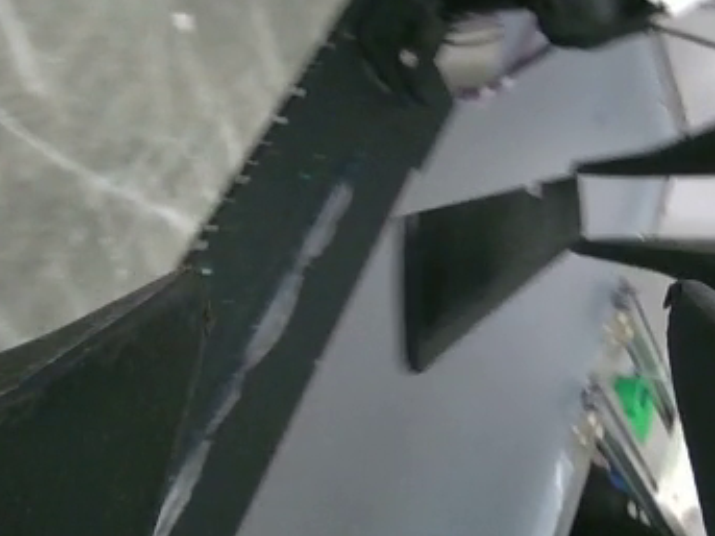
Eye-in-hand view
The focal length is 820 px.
Q: Find the real distance, not the image one, between the spot at (572, 399) and the spot at (340, 69).
A: 45.9 cm
Q: Tell me the distance from the viewpoint to the spot at (317, 468).
A: 50.3 cm
Q: Say whether the spot at (169, 192) sits closer to the lens than the spot at (9, 293) does. (Y/N)
A: N
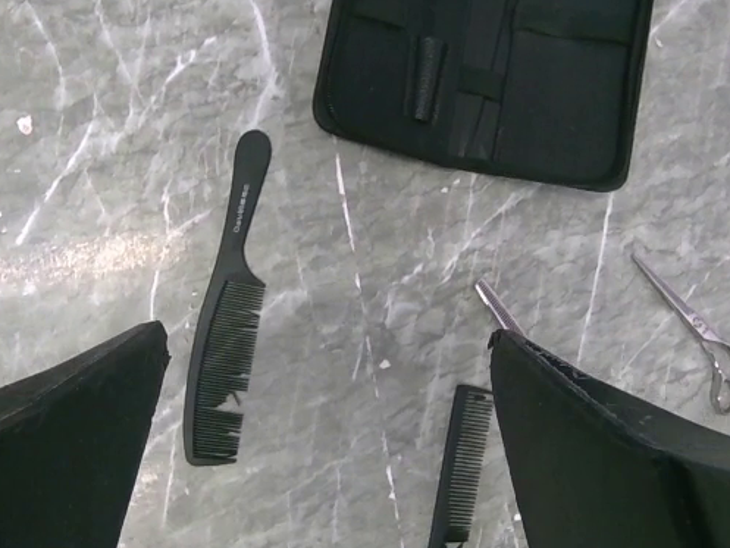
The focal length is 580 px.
Q: Find the real distance, not the image one, between the spot at (207, 209) and the spot at (658, 357).
A: 33.5 cm
Q: Tell me the distance from the viewpoint to the spot at (207, 209).
A: 34.7 cm
Q: Say whether the spot at (682, 434) sits closer to the lens than the spot at (506, 425) does. (Y/N)
A: Y
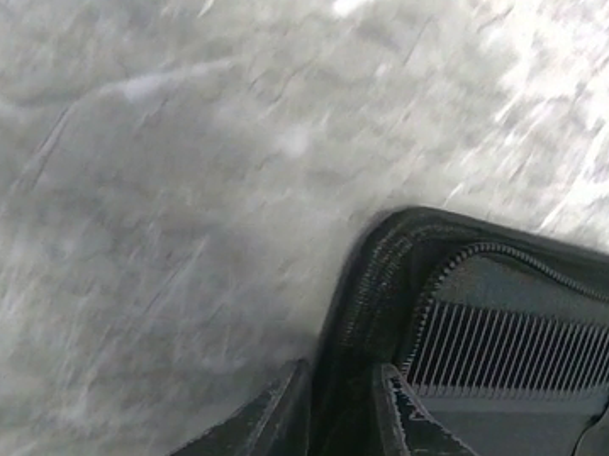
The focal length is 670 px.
Q: Find the real distance, not the image one, between the spot at (245, 273) and the spot at (360, 261).
A: 2.7 cm
Q: Tell me the distance from the viewpoint to the spot at (128, 336).
A: 13.2 cm
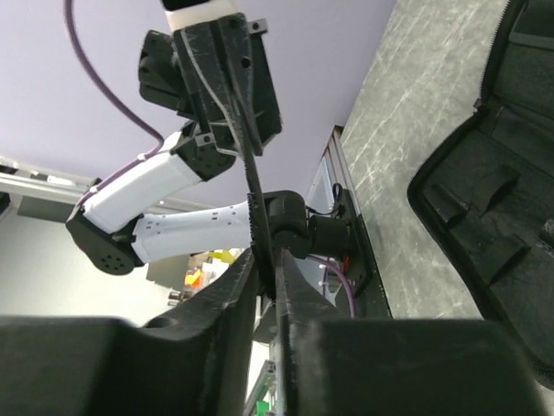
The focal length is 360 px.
Q: Find the real distance, not the image one, between the spot at (247, 93) and the spot at (479, 264).
A: 21.1 cm
Q: Tell me the distance from the viewpoint to the spot at (282, 110).
A: 74.6 cm
